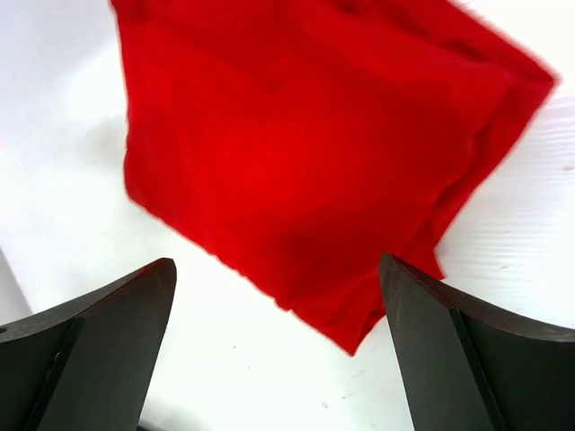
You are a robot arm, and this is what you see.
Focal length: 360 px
What's the distance to the spot at (276, 127) from the camera position?
A. 9in
B. 4in
=> A.
Compute the depth of the spot at (63, 212) in camera coordinates.
A. 59in
B. 27in
C. 18in
D. 40in
=> C.
Please estimate how far the spot at (63, 212) lies from the spot at (486, 157).
A. 30in
B. 19in
=> B.
Quick one: how much further out is the spot at (430, 138) than the spot at (110, 391)?
A. 7in
B. 4in
=> B.
What's the depth of the spot at (486, 157) in this frame?
A. 10in
B. 7in
C. 15in
=> B.
